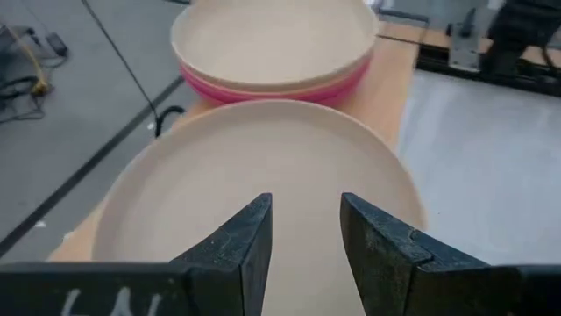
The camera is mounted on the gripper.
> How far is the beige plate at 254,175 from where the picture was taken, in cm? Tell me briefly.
Along the camera's viewing axis, the beige plate at 254,175 is 22.4cm out.
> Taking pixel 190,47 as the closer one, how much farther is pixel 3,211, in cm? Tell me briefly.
Pixel 3,211 sits deeper in the scene than pixel 190,47, by 103.4cm.
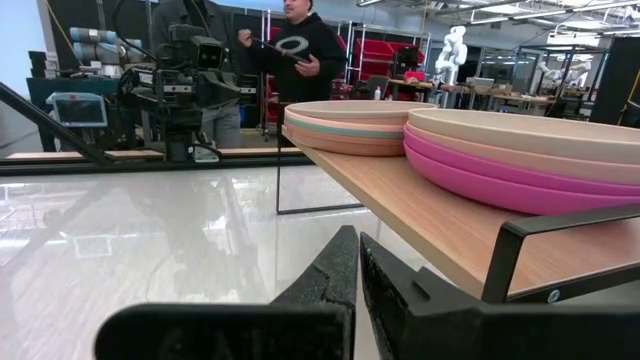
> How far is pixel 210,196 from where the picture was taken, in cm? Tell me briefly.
Along the camera's viewing axis, pixel 210,196 is 58.1cm out.
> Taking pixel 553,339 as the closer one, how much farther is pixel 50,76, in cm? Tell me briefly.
Pixel 50,76 sits deeper in the scene than pixel 553,339, by 219.0cm.
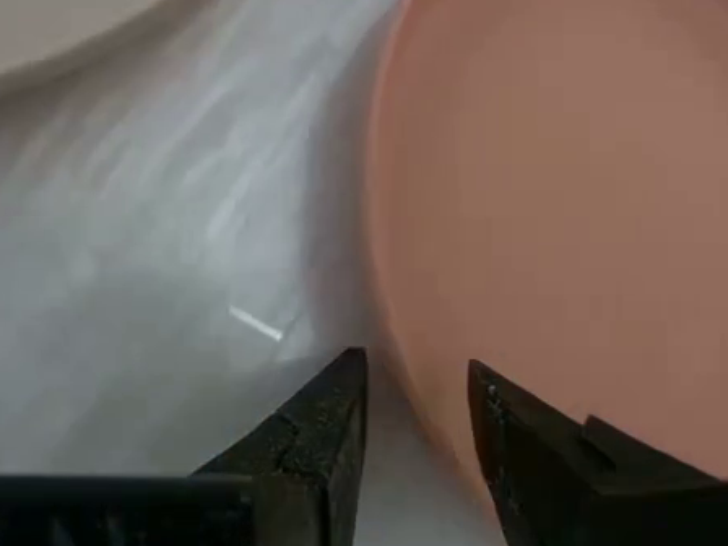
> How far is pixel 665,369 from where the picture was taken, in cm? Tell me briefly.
Along the camera's viewing axis, pixel 665,369 is 14.4cm out.
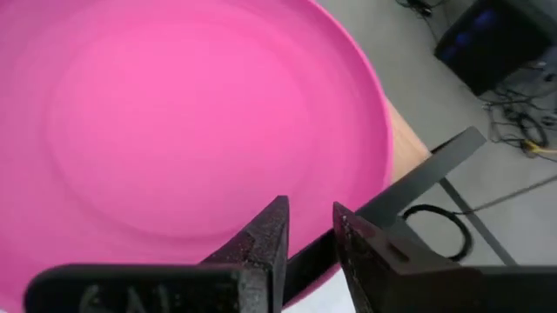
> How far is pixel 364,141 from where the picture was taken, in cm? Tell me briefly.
Along the camera's viewing axis, pixel 364,141 is 17.9cm out.
